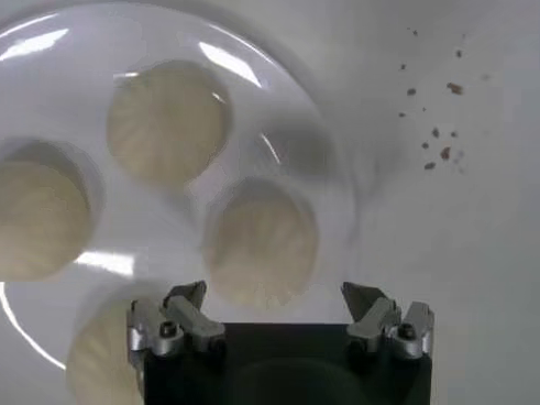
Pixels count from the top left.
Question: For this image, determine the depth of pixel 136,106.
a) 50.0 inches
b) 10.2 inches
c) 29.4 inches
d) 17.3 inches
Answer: b)

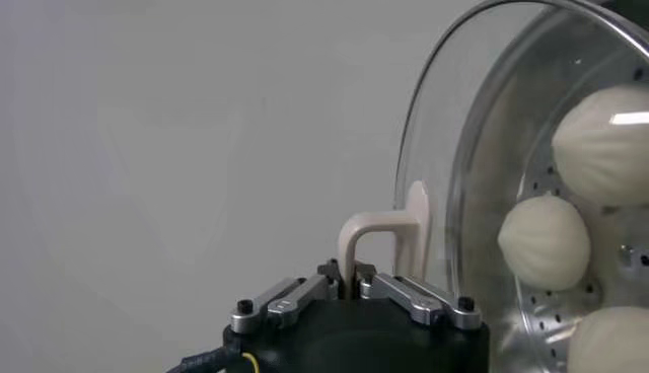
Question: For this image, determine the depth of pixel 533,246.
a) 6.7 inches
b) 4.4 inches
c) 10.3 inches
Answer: c)

